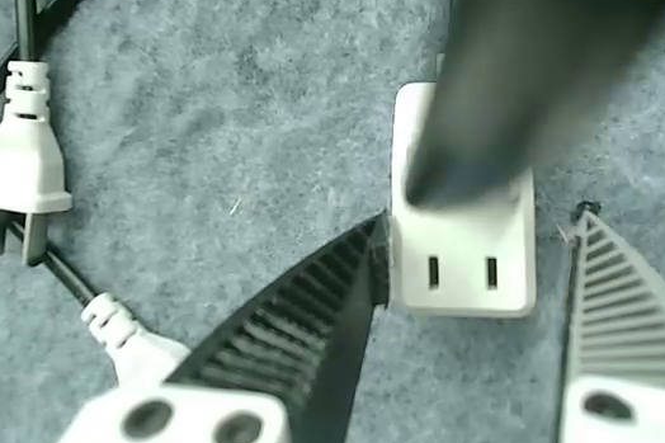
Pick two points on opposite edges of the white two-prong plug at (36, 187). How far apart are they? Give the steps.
Real size: about 5.2 cm
Endpoints: (36, 62), (36, 263)
Apparent size = 263 - 62 = 201 px
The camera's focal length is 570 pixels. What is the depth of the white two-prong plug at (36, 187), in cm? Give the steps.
Depth = focal length * real size / apparent size = 570 * 5.2 / 201 = 14.7 cm
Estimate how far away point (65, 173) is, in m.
0.154
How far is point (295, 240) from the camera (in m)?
0.143
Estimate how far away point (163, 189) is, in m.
0.149
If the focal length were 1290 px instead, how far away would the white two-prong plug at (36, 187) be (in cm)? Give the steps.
Depth = focal length * real size / apparent size = 1290 * 5.2 / 201 = 33.4 cm
